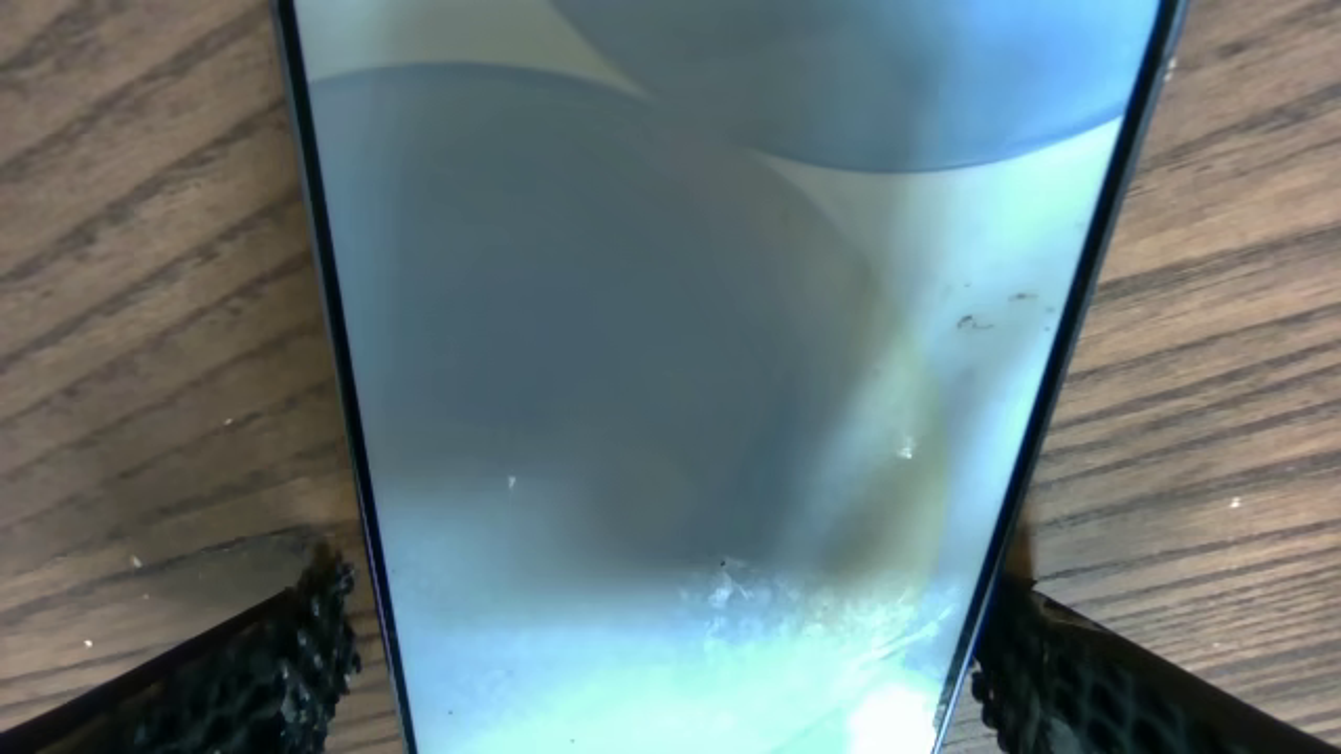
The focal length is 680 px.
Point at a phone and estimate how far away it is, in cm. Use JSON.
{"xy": [715, 223], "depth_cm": 6.8}
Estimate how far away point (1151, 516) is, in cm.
8.7
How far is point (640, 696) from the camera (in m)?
0.093
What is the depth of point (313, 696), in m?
0.088
